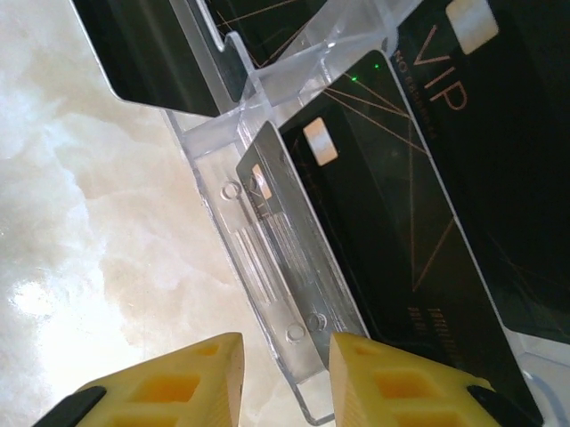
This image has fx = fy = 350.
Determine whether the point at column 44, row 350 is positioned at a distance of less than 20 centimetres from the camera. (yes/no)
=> yes
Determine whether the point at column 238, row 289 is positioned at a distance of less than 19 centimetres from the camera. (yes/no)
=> yes
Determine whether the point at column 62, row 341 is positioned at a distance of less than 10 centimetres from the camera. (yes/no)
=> no
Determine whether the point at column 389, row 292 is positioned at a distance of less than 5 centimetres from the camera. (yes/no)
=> no
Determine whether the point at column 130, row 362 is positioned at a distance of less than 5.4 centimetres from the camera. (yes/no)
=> no
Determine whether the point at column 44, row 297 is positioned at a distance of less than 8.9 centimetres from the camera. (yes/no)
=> no
